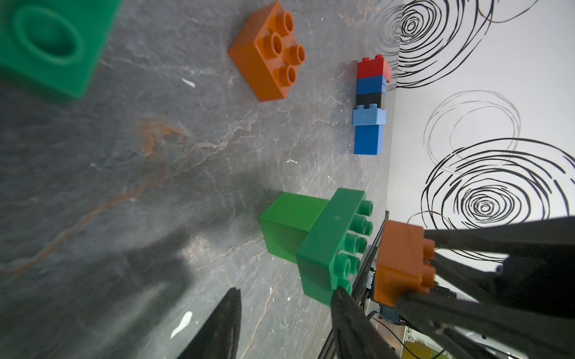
> Along the approach direction, how far must the gripper still advance to reach the top orange brick @ (266, 53)?
5.1 centimetres
> from the fingertips, is the green square brick @ (288, 220) under 2 centimetres away
True or false?
False
> Could you tell me how far to the left or right the top orange brick @ (266, 53) is from the fingers?
Left 0.9 centimetres
